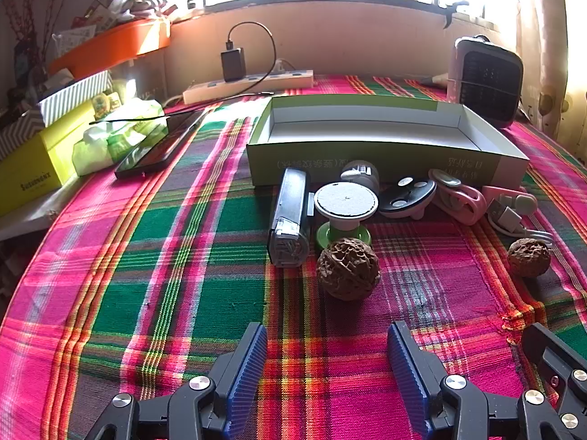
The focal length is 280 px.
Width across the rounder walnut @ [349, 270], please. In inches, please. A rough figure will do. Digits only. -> 1
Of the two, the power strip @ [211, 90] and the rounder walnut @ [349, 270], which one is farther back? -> power strip
